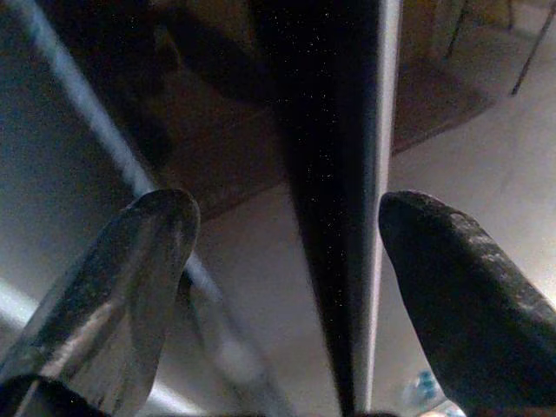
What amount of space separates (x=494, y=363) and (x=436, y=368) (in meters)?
0.017

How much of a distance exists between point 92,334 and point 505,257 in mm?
73

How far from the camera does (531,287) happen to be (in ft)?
0.198

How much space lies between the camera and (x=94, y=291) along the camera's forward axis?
57 millimetres

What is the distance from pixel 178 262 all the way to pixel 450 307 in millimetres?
60

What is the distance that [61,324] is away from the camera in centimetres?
5.3

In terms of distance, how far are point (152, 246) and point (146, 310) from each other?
0.012 metres

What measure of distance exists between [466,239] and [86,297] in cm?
6.8

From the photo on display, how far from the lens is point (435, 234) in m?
0.071

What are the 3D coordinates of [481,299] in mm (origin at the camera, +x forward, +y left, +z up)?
(61, -35, -16)

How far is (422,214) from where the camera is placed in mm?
79

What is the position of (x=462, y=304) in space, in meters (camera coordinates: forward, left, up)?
(0.064, -0.034, -0.018)

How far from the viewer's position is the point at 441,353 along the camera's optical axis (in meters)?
0.070

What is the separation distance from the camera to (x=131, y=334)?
0.060 metres

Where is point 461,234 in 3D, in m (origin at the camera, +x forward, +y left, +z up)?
(0.068, -0.036, -0.006)

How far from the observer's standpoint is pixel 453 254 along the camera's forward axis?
2.61 inches

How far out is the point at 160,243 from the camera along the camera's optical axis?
0.236 feet
